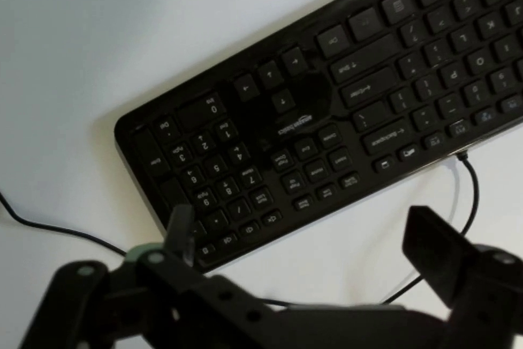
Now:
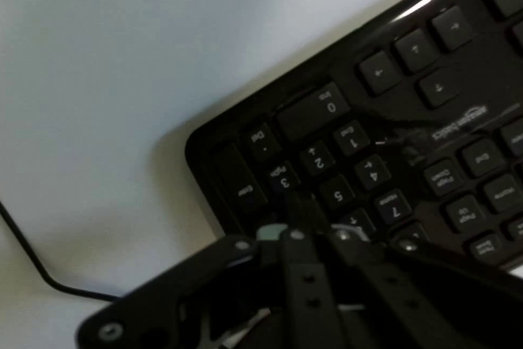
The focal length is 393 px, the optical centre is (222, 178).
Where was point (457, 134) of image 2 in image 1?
[293, 132]
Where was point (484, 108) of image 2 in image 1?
[310, 116]
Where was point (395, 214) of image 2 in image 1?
[251, 181]
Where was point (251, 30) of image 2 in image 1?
[164, 45]
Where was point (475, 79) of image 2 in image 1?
[306, 97]
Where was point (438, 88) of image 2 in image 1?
[282, 101]
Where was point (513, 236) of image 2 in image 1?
[321, 198]
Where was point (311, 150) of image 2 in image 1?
[200, 137]
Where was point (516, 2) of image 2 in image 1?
[333, 49]
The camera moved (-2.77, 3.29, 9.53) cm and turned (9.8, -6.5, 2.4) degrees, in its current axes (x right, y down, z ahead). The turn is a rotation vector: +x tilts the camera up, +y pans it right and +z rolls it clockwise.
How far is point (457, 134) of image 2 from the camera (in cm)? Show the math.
Same point in image 1: (293, 132)
Lens distortion: small
Without the rotation = (293, 132) rotated by (-9.8, 6.5, -2.4) degrees = (339, 195)
Parallax in x = 339 - 457 = -118 px
Pixels from centre = 339 - 222 = 117 px
Depth = (focal length * move right - pixels from centre * move ahead) / parallax = (393 * (-2.77) - 117 * 9.53) / (-118) = (-1088.61 - 1115.01) / (-118) = -2203.62 / (-118) = 18.7 cm
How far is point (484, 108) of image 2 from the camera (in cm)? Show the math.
Same point in image 1: (310, 116)
Lens distortion: small
Without the rotation = (310, 116) rotated by (-9.8, 6.5, -2.4) degrees = (355, 178)
Parallax in x = 355 - 484 = -129 px
Pixels from centre = 355 - 222 = 133 px
Depth = (focal length * move right - pixels from centre * move ahead) / parallax = (393 * (-2.77) - 133 * 9.53) / (-129) = (-1088.61 - 1267.49) / (-129) = -2356.1 / (-129) = 18.3 cm
